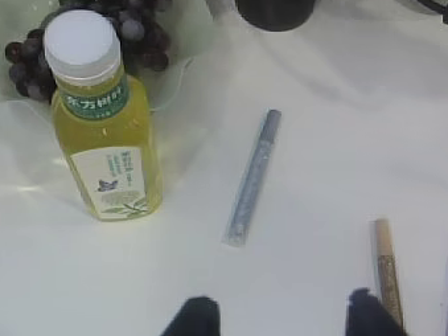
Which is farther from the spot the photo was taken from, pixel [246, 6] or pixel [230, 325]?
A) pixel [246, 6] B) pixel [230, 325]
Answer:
A) pixel [246, 6]
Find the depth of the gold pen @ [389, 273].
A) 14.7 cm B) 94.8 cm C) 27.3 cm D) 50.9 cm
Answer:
D) 50.9 cm
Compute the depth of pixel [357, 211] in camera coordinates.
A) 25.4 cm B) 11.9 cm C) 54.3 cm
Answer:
C) 54.3 cm
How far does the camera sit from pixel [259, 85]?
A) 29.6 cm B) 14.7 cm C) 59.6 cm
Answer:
C) 59.6 cm
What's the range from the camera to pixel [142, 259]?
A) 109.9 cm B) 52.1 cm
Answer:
B) 52.1 cm
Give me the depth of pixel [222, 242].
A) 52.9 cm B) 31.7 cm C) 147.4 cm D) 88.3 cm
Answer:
A) 52.9 cm
